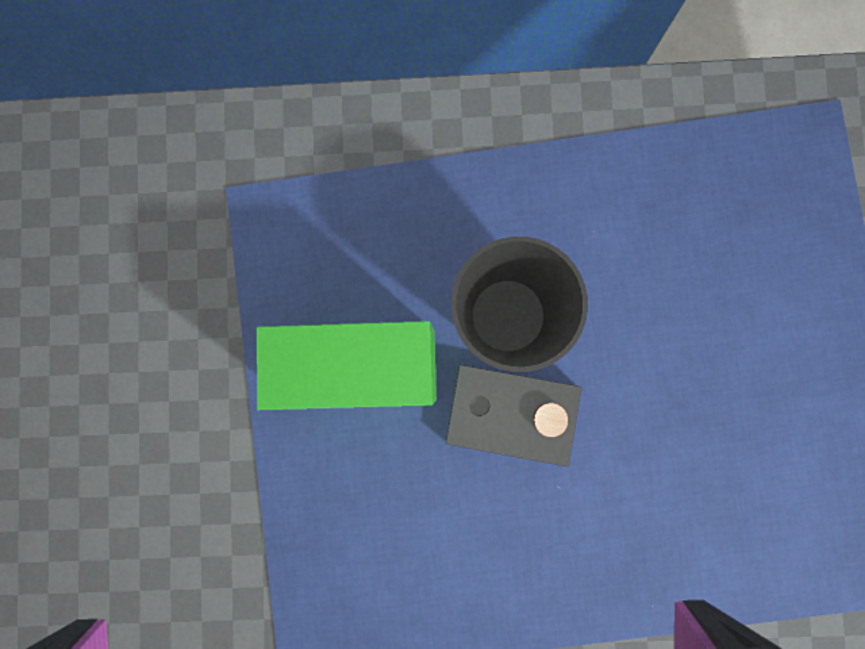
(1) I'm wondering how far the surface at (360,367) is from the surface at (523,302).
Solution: approximately 14 cm
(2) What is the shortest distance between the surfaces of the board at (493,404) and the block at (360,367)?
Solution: approximately 1 cm
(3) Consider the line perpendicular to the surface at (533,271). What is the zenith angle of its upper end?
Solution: approximately 82 deg
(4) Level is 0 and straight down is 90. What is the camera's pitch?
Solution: approximately 85 deg
